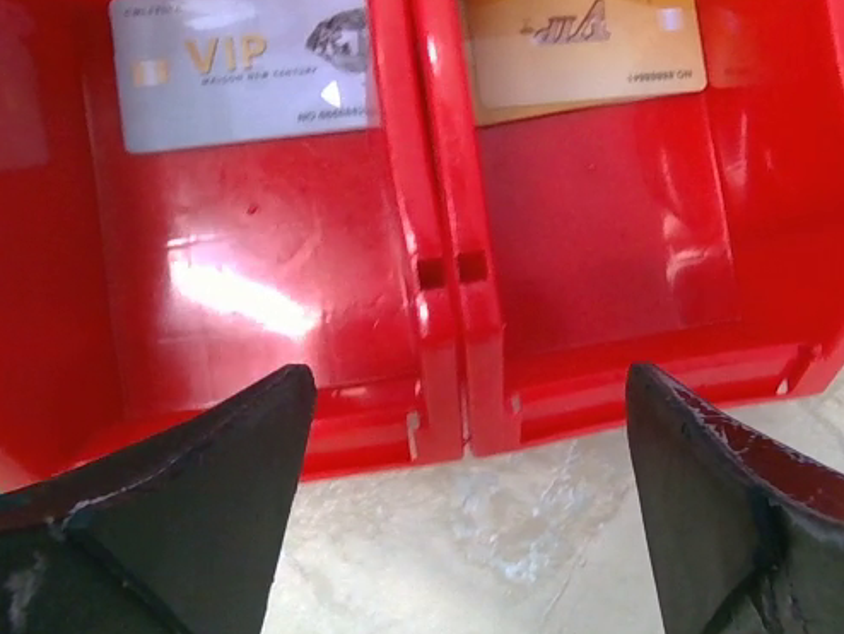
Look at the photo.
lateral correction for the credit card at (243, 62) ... left
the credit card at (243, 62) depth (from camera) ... 23.1 cm
